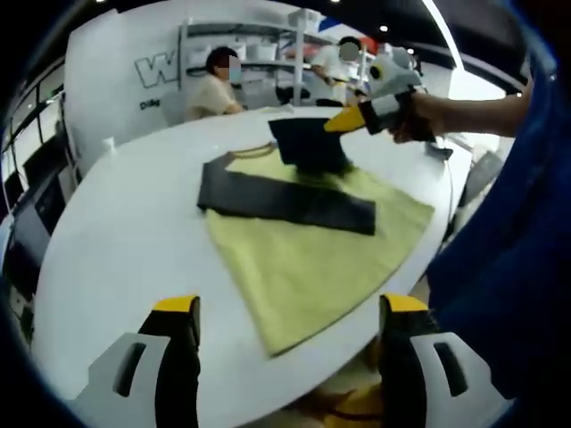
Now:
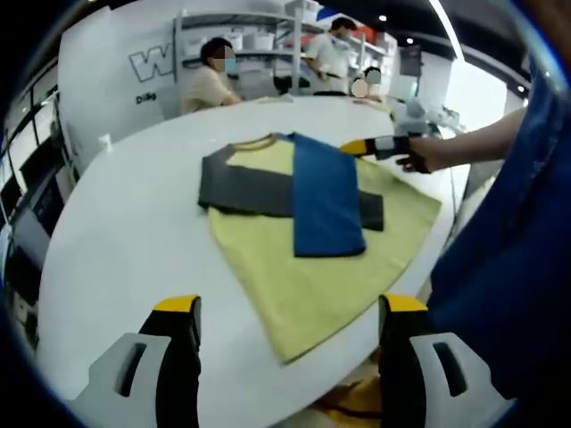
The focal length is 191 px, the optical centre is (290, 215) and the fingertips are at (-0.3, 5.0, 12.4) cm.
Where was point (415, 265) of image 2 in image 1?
[405, 267]
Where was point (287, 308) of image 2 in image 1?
[278, 306]
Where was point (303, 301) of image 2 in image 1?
[294, 299]
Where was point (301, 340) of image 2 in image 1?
[289, 335]
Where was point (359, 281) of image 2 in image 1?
[349, 281]
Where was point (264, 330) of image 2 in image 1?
[254, 325]
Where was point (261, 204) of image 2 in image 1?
[258, 207]
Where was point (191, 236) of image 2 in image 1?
[189, 236]
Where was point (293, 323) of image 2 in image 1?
[282, 319]
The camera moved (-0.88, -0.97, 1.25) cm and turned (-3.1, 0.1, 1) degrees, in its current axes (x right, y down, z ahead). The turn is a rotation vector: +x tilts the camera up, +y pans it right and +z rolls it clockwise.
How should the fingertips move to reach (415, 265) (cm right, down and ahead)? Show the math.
Match in image 1: (405, 267)
Lens distortion: too large to triangulate
Depth ≈ 20.5 cm
Right of the camera ≈ 16.5 cm
Down from the camera ≈ 6.6 cm
Offset = (right, down, depth) - fingertips = (16.5, 6.6, 20.5) - (-0.3, 5.0, 12.4) = (16.8, 1.6, 8.1) cm
Would closing now pinch that exact spot? no
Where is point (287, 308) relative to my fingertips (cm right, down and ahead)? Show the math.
Match in image 1: (278, 306)
Lens distortion: too large to triangulate
Depth ≈ 16.8 cm
Right of the camera ≈ -0.2 cm
Down from the camera ≈ 9.1 cm
Offset = (right, down, depth) - fingertips = (-0.2, 9.1, 16.8) - (-0.3, 5.0, 12.4) = (0.1, 4.1, 4.4) cm
Would closing now pinch that exact spot? no
